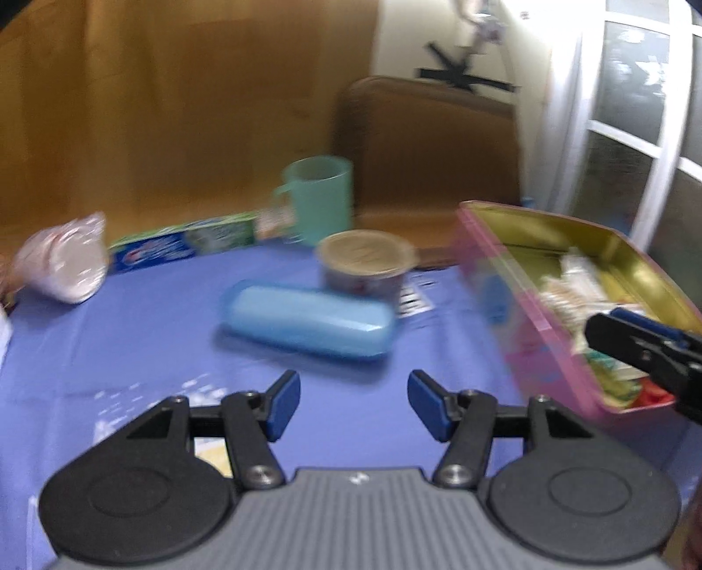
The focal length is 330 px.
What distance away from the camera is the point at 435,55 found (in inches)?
16.14

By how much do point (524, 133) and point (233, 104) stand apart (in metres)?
0.57

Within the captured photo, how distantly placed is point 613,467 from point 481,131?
568 mm

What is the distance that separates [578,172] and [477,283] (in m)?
0.50

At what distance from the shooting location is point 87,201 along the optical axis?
13.54 inches

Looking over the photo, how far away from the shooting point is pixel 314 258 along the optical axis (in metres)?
0.39

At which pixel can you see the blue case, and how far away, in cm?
(306,325), 25.3 cm

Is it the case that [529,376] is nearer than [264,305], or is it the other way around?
[529,376]

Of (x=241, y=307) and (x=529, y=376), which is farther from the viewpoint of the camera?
(x=241, y=307)

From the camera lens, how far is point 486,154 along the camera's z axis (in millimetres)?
514

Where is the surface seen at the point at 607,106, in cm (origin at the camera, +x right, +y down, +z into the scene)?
(51.0, -40.1, 43.8)

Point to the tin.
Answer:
[566,280]

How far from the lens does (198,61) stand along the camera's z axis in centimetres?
30.4

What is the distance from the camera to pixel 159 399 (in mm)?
206

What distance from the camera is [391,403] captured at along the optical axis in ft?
0.75

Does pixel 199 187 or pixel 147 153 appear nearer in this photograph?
pixel 147 153

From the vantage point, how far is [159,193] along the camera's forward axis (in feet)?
1.29

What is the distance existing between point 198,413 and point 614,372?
12.12 inches

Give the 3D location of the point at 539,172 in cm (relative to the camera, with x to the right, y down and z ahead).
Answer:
(40.7, -29.0, 62.1)
